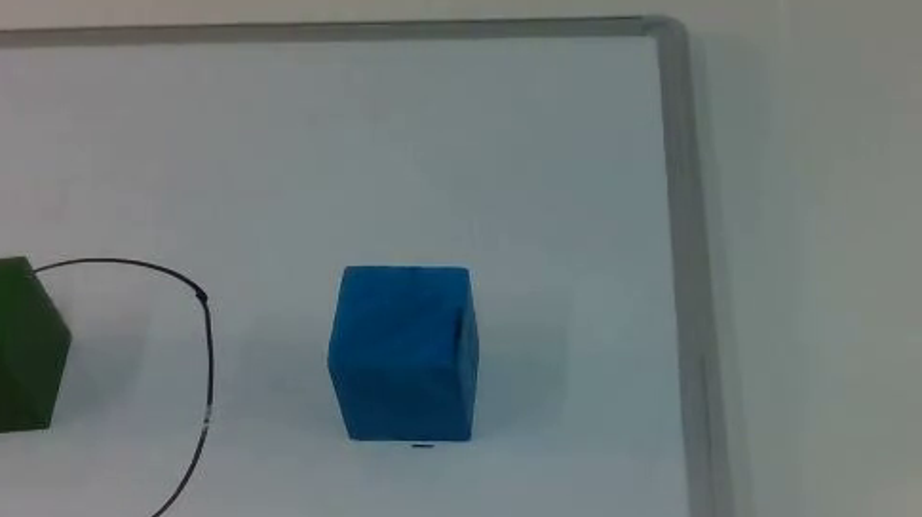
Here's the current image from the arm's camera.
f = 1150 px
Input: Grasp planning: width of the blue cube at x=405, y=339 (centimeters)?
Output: Maybe 5.8 centimeters.
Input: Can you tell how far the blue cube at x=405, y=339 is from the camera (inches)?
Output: About 16.4 inches from the camera.
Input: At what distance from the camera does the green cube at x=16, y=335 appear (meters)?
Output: Roughly 0.439 meters.
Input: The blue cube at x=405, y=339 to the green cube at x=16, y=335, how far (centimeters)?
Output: Best guess: 15.0 centimeters.
